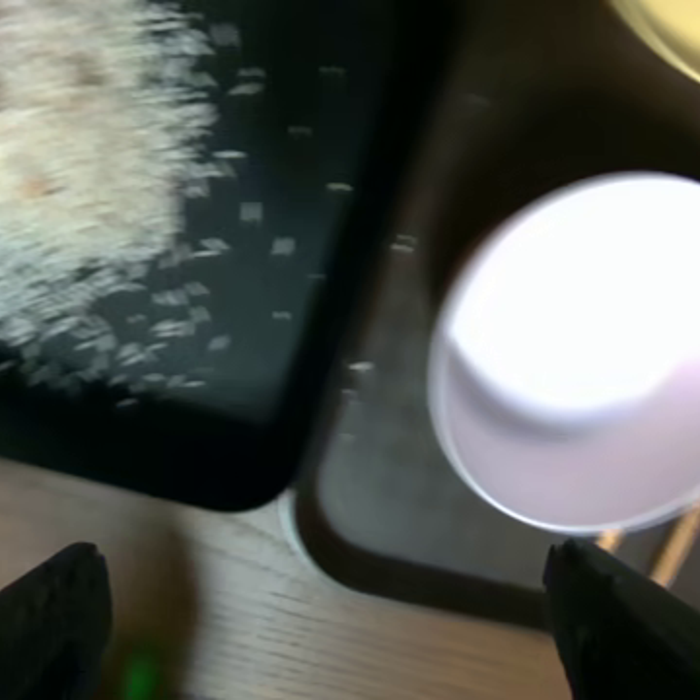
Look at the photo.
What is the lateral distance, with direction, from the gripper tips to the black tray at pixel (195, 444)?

My estimate is 1.9 in to the left.

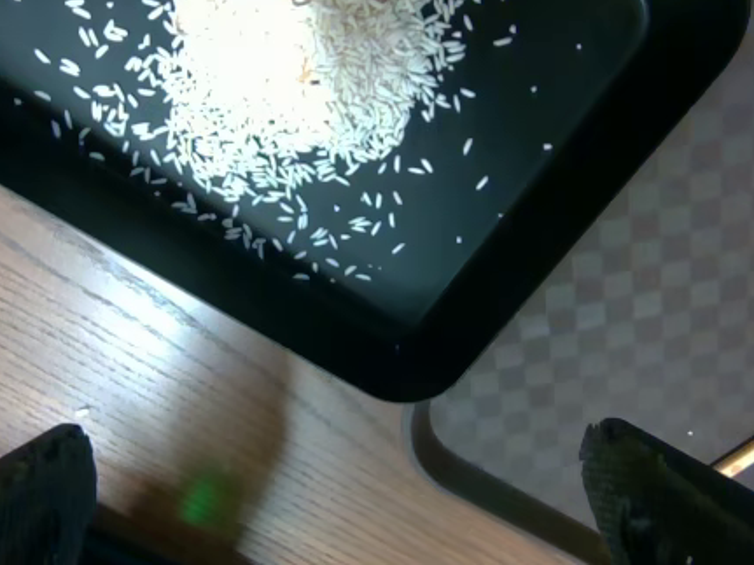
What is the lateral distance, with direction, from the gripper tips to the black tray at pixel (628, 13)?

My estimate is 4.3 in to the right.

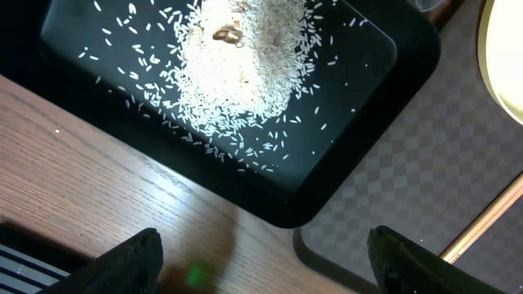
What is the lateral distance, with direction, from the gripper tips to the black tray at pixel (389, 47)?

My estimate is 4.0 in to the right.

